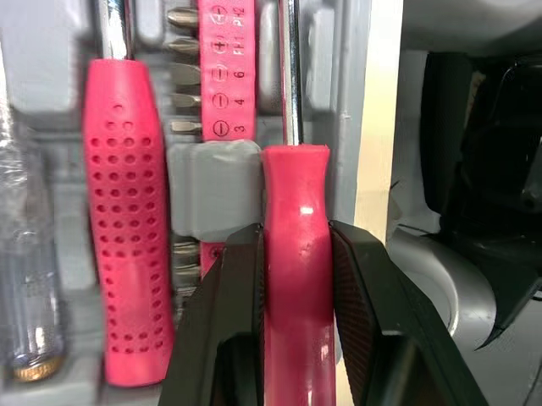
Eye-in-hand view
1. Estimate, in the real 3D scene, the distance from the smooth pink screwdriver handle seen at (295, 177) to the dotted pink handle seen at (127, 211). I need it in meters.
0.06 m
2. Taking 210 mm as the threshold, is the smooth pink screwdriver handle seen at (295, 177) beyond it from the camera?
nope
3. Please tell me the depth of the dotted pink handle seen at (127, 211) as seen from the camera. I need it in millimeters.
109 mm
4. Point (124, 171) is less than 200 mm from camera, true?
yep
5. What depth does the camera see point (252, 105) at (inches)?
4 in
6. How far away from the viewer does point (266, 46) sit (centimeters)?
11 cm
